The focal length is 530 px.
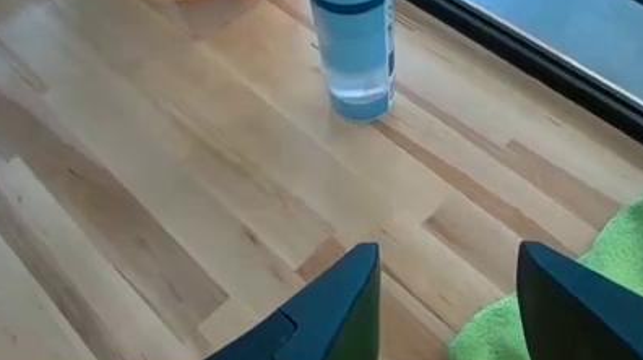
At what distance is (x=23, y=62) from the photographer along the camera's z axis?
0.549 meters

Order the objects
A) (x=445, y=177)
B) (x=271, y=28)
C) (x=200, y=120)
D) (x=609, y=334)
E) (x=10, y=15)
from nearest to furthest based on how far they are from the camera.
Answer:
1. (x=609, y=334)
2. (x=445, y=177)
3. (x=200, y=120)
4. (x=271, y=28)
5. (x=10, y=15)

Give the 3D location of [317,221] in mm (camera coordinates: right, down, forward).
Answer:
(-1, 32, 417)

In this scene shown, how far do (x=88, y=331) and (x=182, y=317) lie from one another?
6.4 centimetres

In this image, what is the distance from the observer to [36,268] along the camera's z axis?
0.427m

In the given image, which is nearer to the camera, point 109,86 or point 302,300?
point 302,300

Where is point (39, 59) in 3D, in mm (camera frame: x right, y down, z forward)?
(-265, -116, 549)

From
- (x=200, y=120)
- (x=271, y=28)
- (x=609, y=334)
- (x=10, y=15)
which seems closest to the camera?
(x=609, y=334)

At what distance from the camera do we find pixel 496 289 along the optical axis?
0.368 m

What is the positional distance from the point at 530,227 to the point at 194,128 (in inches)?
11.64

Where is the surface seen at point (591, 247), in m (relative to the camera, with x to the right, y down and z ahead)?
(0.204, 0.051, 0.372)

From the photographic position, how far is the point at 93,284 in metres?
0.414

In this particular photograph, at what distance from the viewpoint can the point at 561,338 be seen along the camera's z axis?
0.078 meters

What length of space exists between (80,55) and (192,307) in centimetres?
29.4

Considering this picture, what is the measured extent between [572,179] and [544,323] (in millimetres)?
362

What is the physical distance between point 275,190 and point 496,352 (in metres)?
0.211

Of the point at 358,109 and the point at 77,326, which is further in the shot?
the point at 358,109

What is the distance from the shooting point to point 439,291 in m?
0.374

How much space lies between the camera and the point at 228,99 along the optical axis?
49.4cm

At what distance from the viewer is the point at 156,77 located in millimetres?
519

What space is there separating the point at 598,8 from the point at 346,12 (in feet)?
5.576

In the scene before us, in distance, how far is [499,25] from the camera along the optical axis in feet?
1.609
